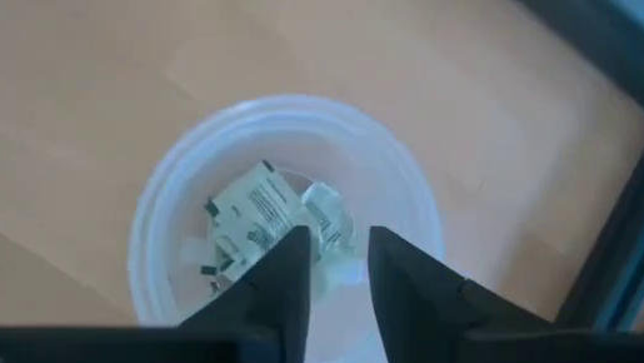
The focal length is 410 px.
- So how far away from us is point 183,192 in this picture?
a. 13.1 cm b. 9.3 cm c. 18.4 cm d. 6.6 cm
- a
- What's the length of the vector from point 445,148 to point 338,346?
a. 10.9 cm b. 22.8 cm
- a
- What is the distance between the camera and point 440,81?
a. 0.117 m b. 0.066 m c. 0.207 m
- c
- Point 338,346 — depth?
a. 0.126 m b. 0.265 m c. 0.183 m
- c
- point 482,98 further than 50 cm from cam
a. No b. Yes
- a
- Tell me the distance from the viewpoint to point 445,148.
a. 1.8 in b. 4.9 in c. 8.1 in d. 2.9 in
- c
